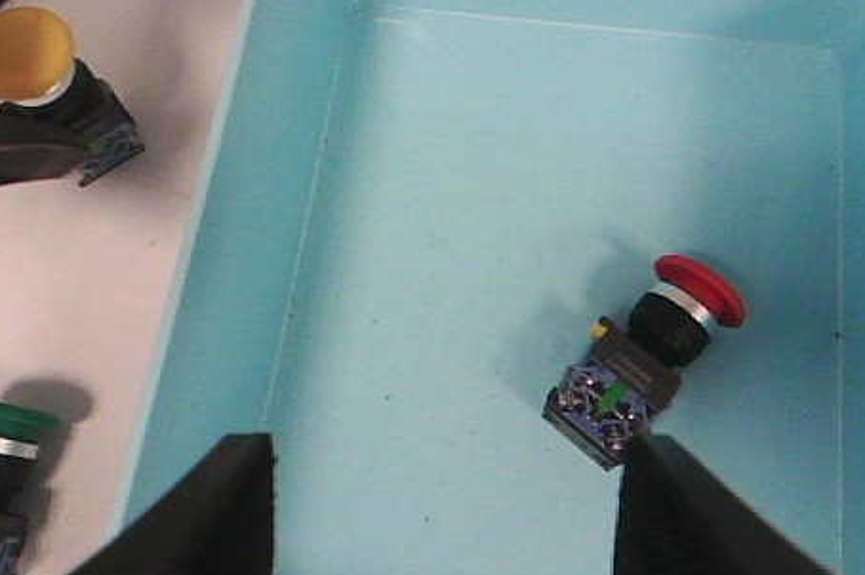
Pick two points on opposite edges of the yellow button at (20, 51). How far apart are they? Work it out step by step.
True span ≈ 3.4 cm
Edge pixels: (20, 8), (20, 99)
Span in the image = 99 − 8 = 91 px
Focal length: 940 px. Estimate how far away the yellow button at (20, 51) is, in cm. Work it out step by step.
Distance = focal length × true span ÷ span in the image = 940 × 3.4 ÷ 91 = 35.1 cm
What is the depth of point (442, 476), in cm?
35.3
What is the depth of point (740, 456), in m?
0.351
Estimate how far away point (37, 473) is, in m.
0.364
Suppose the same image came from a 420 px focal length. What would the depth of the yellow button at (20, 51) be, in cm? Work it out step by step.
Distance = focal length × true span ÷ span in the image = 420 × 3.4 ÷ 91 = 15.7 cm
